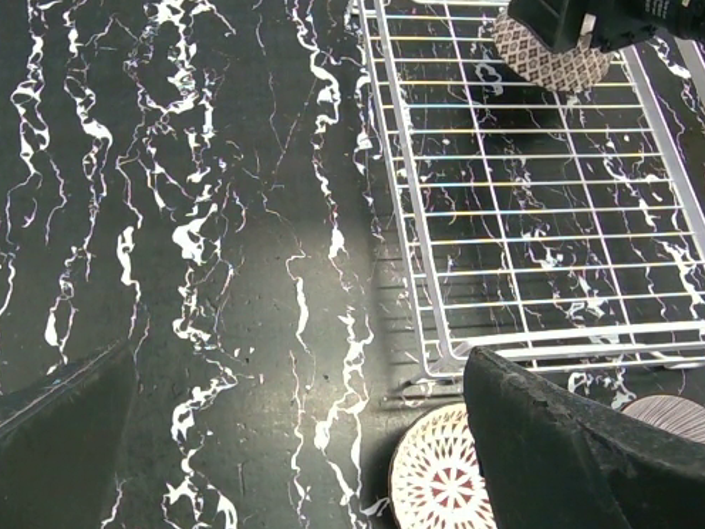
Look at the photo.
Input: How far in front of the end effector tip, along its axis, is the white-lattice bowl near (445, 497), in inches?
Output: 2.4 in
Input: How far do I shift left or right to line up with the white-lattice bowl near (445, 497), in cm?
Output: 10.5 cm right
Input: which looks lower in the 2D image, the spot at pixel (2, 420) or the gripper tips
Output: the spot at pixel (2, 420)
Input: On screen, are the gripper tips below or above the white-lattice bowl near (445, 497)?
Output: above
